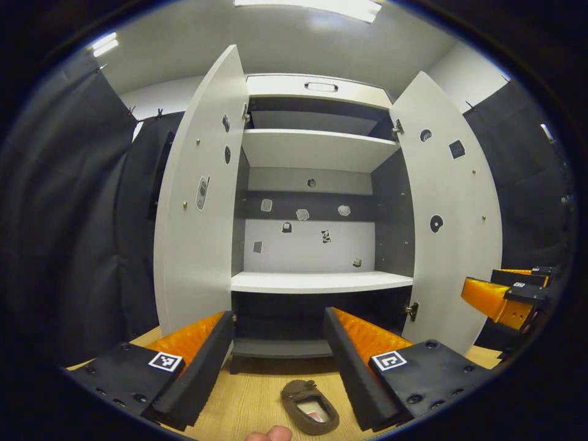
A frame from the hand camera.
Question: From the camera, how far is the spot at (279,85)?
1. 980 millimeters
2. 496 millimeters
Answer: 2. 496 millimeters

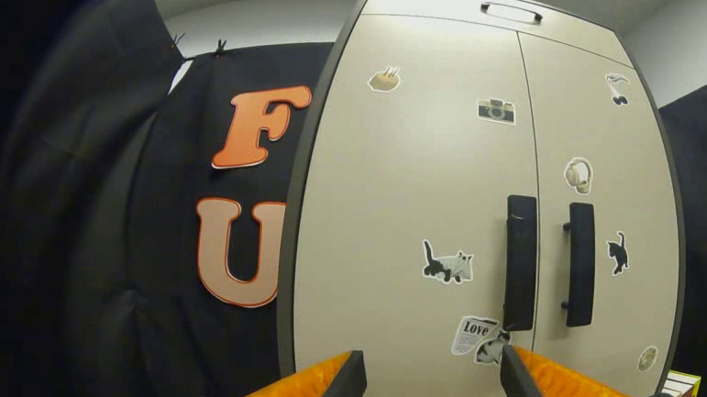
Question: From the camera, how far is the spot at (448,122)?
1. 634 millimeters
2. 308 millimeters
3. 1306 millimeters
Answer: 2. 308 millimeters

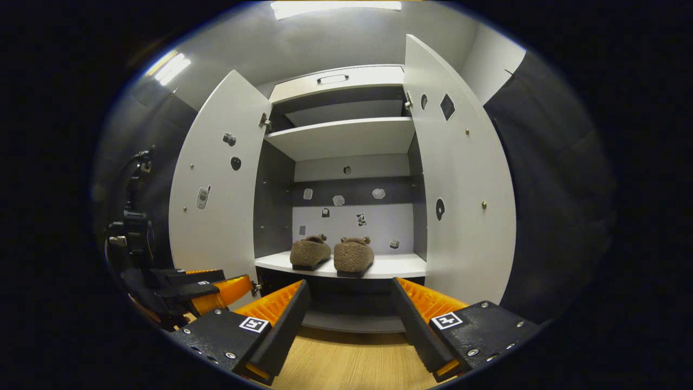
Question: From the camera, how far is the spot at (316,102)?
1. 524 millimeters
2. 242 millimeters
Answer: 1. 524 millimeters

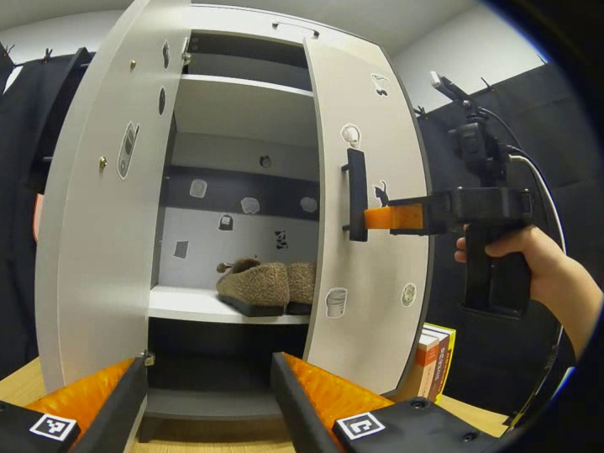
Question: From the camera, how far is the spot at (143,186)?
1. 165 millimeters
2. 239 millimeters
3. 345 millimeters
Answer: 2. 239 millimeters

